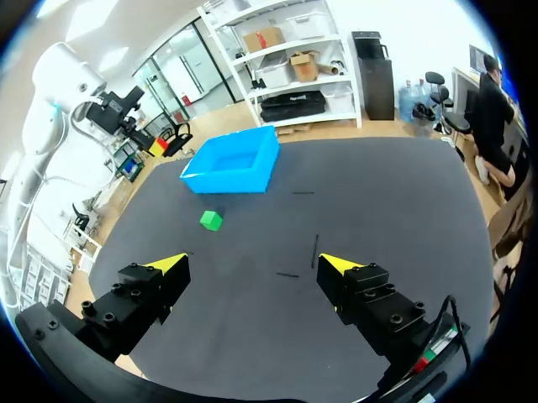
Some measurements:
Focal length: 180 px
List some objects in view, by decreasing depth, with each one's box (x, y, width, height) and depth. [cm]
black office chair: [160, 122, 33, 35], 205.8 cm
black bag: [261, 91, 64, 31], 169.2 cm
white metal shelf: [263, 111, 93, 16], 155.0 cm
clear plastic storage box: [320, 83, 35, 30], 136.3 cm
clear plastic storage box: [256, 50, 38, 38], 130.8 cm
white metal shelf: [247, 73, 103, 26], 125.6 cm
cardboard box: [290, 51, 29, 31], 121.0 cm
black cabinet: [358, 58, 36, 62], 110.1 cm
blue plastic bin: [180, 126, 100, 67], 49.3 cm
green cube: [200, 211, 23, 20], 35.4 cm

